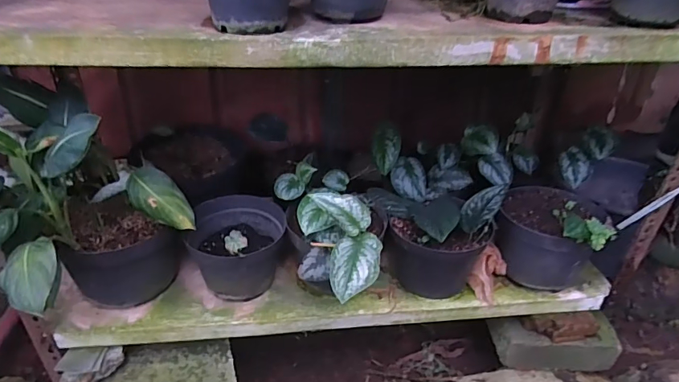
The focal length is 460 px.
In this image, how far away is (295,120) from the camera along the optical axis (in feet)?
3.633

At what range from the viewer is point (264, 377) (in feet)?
3.121

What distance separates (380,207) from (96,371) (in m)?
0.544

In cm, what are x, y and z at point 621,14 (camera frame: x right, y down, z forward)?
(38.4, -23.9, 65.0)

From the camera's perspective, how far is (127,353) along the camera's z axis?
2.615 feet

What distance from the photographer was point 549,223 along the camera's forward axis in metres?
0.843

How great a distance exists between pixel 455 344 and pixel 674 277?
61.0 cm

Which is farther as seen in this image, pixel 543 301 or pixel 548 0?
pixel 543 301

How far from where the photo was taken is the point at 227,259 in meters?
0.706

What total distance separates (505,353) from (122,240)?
739mm

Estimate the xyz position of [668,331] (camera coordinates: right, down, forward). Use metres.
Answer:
(0.814, 0.349, 1.154)

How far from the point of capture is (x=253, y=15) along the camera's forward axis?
514mm

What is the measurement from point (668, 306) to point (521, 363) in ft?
1.809

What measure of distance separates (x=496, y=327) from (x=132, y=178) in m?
0.726

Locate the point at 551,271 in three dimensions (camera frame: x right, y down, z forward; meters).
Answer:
(0.358, 0.137, 0.785)

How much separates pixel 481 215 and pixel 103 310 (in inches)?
26.08

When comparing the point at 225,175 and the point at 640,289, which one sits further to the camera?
the point at 640,289

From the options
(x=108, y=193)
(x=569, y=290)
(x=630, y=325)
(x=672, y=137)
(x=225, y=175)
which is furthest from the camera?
(x=630, y=325)

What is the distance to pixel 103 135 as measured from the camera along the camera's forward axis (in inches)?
40.15

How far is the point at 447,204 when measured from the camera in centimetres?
78.9

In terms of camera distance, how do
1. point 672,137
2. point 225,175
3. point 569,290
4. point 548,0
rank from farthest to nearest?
point 225,175
point 569,290
point 672,137
point 548,0

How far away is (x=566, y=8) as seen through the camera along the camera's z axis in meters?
0.753

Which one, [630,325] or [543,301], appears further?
[630,325]
